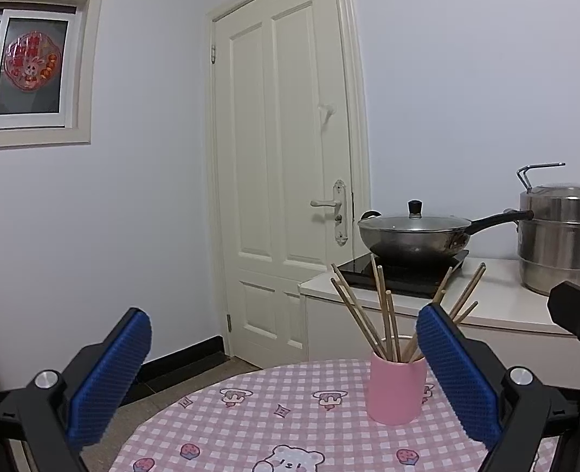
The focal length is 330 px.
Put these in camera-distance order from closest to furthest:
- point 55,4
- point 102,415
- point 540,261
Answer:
point 102,415 < point 540,261 < point 55,4

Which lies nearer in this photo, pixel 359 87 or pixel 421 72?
pixel 421 72

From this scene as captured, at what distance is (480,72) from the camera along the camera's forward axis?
86.8 centimetres

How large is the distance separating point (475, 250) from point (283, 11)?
131.8cm

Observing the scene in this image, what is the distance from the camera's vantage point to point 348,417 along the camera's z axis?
16.91 inches

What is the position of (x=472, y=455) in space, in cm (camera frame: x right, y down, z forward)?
(22.5, 27.7, 30.3)

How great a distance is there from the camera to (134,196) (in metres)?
1.535

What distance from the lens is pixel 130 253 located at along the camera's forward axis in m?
1.536

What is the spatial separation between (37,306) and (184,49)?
5.132ft

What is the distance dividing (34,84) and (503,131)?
6.399ft

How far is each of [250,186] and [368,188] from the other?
0.641m

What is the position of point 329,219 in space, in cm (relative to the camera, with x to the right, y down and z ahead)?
(16.1, -6.5, 135.3)

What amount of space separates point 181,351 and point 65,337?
0.681m

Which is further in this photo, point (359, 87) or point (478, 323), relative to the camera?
point (359, 87)

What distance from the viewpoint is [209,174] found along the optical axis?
180.8 cm

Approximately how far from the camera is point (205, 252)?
187.6 cm

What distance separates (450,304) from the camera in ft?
2.126

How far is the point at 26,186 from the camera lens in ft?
3.689

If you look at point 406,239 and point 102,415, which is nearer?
point 102,415

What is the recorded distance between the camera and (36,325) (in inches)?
46.23

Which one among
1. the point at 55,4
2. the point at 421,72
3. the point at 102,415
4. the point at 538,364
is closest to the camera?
the point at 102,415

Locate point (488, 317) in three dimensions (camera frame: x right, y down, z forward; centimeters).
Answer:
(38.2, 16.2, 55.4)

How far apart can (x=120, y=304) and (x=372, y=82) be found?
1519mm
